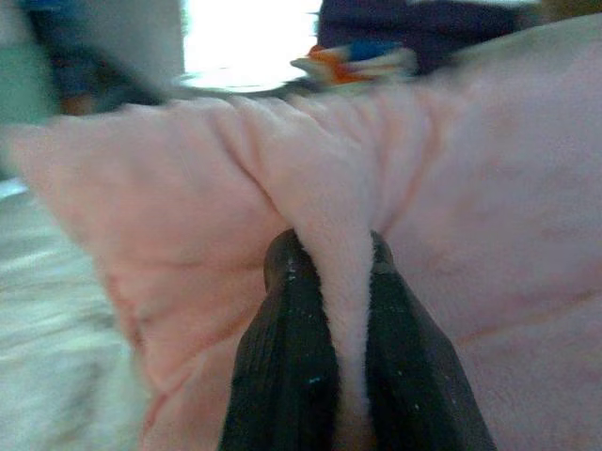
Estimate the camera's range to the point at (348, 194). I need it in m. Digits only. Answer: 0.083
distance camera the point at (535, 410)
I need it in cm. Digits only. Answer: 7.4
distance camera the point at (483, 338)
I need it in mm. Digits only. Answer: 87
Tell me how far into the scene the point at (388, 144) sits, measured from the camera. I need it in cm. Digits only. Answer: 12.7
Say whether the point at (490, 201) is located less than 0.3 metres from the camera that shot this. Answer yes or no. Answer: yes
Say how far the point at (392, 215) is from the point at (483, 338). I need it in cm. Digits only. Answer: 4.0
